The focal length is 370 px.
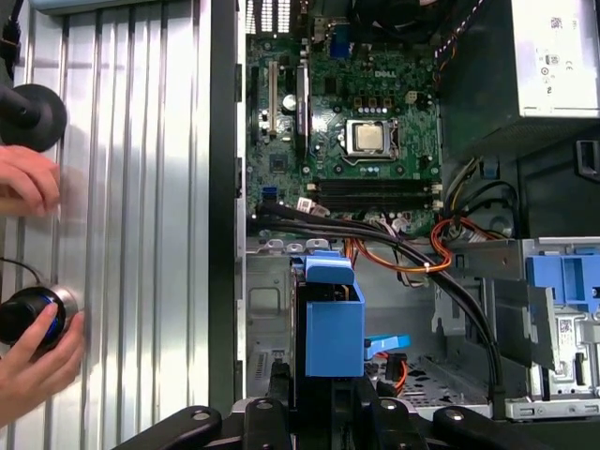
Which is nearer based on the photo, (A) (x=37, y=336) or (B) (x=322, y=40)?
(A) (x=37, y=336)

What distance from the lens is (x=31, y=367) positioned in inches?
14.75

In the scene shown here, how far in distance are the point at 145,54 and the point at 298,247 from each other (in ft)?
1.124

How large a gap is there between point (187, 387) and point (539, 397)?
35.3 centimetres

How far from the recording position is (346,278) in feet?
0.391

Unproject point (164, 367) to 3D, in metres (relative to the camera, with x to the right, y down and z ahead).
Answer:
(-0.159, 0.161, 0.430)

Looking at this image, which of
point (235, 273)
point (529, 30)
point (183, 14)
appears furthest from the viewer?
point (183, 14)

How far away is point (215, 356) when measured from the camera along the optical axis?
264mm

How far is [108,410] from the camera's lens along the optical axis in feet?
1.393

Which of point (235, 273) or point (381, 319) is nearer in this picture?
point (235, 273)

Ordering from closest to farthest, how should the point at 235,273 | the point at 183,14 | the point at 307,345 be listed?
the point at 307,345 < the point at 235,273 < the point at 183,14

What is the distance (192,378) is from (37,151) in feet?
1.071

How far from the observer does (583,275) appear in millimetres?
293

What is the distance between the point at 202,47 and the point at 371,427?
48.1cm

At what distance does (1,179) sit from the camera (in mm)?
363

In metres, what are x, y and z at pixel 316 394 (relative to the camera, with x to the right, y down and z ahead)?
(0.005, 0.053, 0.118)

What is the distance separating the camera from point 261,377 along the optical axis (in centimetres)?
33.1

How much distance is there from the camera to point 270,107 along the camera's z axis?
0.437 meters

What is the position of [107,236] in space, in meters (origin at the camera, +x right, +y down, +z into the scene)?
(-0.230, 0.008, 0.438)

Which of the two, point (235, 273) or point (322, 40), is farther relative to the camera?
point (322, 40)

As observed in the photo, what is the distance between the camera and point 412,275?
0.417 meters

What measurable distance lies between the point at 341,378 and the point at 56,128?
0.474 metres

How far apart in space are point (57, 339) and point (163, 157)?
23.6 centimetres
